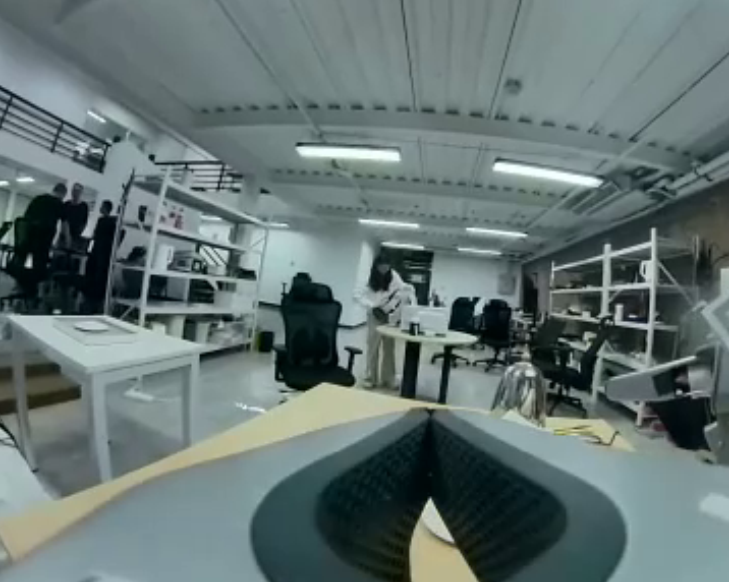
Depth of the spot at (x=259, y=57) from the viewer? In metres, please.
about 2.09 meters

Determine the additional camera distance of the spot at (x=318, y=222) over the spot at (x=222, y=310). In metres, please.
about 1.75 meters

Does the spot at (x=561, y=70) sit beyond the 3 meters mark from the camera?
no

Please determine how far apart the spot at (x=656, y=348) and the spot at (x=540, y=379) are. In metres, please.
about 3.28 meters

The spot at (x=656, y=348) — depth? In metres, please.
about 2.47 meters

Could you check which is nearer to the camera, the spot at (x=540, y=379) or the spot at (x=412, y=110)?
the spot at (x=540, y=379)

